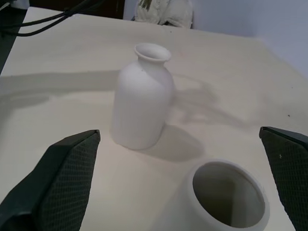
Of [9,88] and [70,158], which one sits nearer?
[70,158]

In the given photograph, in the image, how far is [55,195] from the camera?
0.06 m

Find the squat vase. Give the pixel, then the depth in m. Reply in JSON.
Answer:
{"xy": [143, 98], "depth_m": 0.285}

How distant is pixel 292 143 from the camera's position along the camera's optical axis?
0.08 meters

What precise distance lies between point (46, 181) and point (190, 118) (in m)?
0.36

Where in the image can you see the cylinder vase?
(224, 212)

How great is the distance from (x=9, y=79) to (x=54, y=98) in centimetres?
9.0

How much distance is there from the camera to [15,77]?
0.41 meters

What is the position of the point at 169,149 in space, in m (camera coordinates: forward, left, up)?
(0.352, -0.024, -0.050)

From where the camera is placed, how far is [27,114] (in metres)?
0.35

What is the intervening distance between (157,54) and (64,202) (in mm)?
243

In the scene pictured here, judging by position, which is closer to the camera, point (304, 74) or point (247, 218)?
point (247, 218)

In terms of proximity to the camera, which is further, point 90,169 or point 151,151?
point 151,151

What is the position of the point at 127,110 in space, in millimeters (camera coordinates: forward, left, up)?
(301, 33, 6)

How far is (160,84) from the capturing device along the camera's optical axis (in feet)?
0.92

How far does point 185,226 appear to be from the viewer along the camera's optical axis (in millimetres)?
149

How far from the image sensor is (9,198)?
59mm

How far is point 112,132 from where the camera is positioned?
338 millimetres
